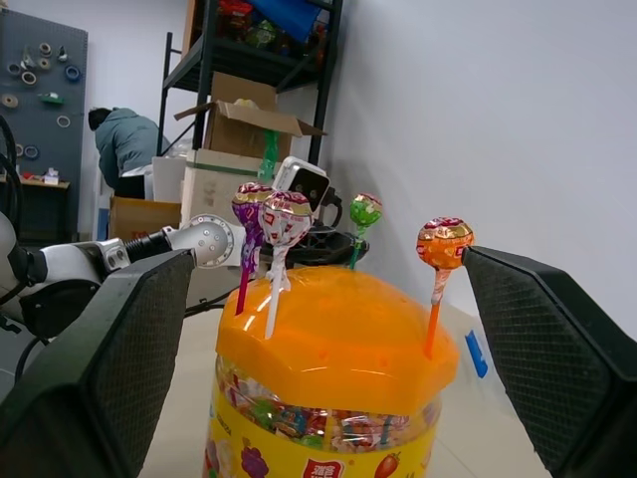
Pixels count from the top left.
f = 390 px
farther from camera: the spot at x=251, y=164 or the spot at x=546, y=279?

The spot at x=251, y=164.

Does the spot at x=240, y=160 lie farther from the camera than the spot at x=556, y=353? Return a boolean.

True

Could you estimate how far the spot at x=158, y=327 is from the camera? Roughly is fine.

0.08 m.

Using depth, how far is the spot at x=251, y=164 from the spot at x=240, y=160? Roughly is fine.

0.03 m.

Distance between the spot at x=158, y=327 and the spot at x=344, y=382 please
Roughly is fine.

0.12 m.

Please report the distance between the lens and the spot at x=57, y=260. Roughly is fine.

0.32 m.

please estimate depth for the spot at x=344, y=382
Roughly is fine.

0.17 m.

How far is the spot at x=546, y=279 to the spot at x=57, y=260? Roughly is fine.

0.36 m.

